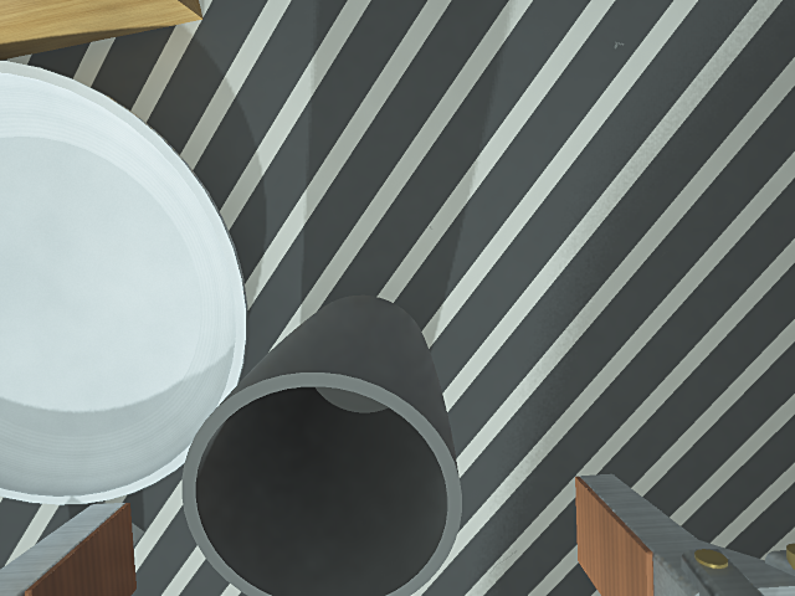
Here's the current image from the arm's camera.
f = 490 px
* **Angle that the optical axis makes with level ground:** 76 deg
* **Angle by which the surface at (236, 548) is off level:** 89 deg
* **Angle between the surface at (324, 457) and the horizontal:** 86 deg
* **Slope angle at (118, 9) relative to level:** 90 deg
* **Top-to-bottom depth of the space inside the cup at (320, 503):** 117 mm
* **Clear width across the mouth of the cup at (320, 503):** 74 mm
